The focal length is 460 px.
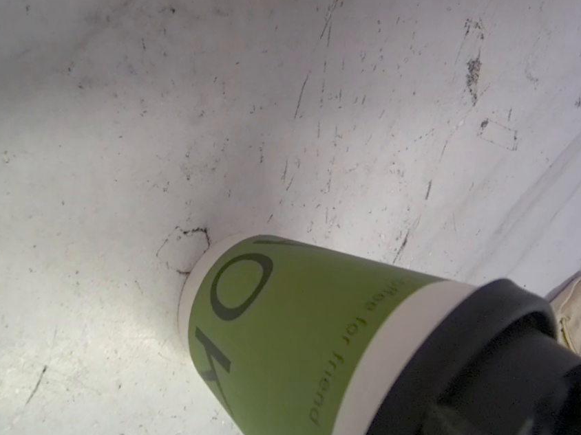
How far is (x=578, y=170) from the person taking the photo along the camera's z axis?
0.44 meters

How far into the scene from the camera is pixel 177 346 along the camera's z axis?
0.660 feet

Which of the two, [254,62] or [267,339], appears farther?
[254,62]

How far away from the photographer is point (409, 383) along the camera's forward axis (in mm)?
115

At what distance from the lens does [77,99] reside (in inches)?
5.89

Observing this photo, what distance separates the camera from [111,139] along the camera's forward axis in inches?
6.33

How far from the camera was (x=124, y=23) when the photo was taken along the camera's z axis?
155 millimetres

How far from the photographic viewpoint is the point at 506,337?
0.13 metres

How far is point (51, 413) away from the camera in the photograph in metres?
0.17

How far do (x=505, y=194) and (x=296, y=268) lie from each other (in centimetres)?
25.0

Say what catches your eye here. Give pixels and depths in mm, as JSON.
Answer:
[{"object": "black lid", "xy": [493, 317], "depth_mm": 124}]

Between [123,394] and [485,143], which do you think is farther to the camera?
[485,143]

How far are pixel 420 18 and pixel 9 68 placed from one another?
213 mm

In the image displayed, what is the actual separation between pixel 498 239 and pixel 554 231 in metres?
0.09

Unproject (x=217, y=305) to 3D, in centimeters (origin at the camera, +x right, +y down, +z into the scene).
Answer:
(-2.8, 3.0, 17.3)

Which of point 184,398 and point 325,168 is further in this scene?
point 325,168

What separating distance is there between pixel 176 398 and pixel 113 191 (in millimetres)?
93

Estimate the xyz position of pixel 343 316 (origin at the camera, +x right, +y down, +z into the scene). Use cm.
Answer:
(1.3, 2.5, 13.6)
